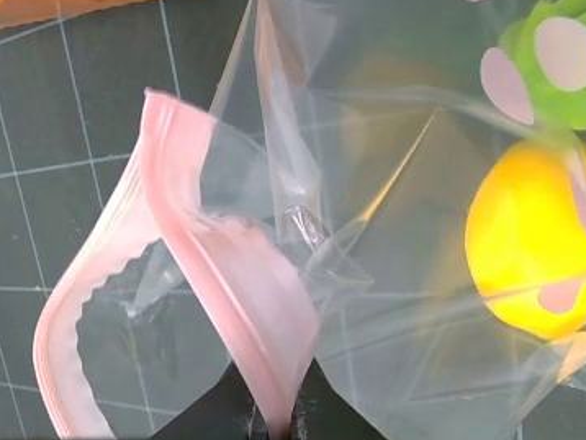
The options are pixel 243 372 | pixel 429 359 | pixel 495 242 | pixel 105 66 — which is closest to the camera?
pixel 243 372

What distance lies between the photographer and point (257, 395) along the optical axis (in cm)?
9.9

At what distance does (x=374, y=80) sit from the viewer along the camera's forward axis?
0.375m

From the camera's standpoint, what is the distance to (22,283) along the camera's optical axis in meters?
0.607

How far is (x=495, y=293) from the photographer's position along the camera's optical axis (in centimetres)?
28.3

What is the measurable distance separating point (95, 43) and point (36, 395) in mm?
365

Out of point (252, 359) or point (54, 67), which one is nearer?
point (252, 359)

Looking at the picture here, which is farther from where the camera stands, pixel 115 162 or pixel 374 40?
pixel 115 162

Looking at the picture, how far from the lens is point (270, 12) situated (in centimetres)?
39.7

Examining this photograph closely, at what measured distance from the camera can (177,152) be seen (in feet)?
0.463

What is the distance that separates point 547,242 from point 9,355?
567mm

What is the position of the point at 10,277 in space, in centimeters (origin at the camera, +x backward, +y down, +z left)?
(-61.4, 5.6, 27.4)

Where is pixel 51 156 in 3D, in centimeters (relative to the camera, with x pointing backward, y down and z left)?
(-54.0, -5.3, 20.3)

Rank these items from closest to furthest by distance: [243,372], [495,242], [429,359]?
1. [243,372]
2. [495,242]
3. [429,359]

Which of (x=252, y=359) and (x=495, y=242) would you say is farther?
(x=495, y=242)

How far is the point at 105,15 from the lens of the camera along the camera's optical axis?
0.473 m

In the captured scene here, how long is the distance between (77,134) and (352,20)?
0.254m

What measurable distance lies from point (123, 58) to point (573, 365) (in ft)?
1.187

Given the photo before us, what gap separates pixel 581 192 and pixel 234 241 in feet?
0.661

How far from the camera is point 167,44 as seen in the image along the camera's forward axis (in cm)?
44.9

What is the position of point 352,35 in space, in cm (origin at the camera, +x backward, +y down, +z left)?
(-37.7, -10.5, -3.4)

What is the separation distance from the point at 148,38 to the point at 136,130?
0.067m

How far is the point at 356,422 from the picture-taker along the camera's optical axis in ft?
0.292
